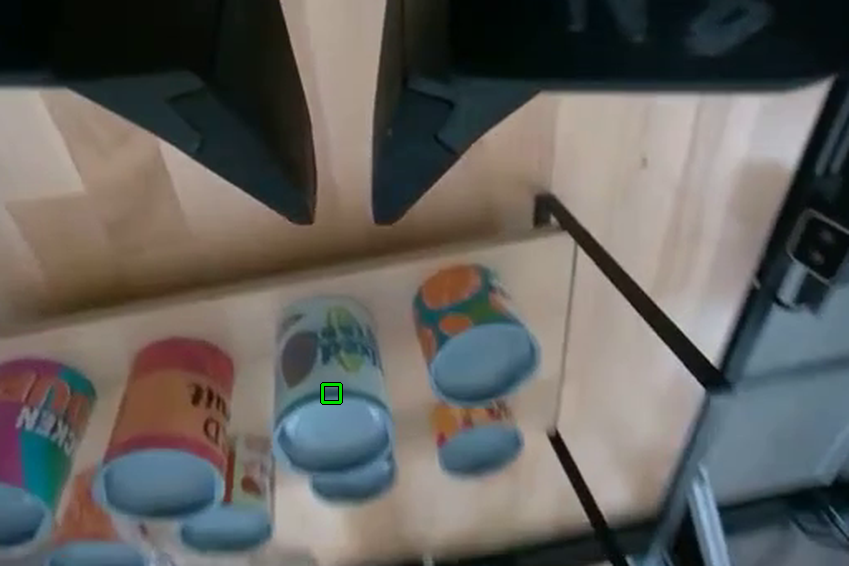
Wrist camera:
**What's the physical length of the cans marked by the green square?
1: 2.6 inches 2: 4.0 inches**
2

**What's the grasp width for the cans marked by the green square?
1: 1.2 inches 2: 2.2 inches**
2

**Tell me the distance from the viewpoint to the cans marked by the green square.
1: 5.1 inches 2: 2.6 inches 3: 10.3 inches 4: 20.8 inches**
3

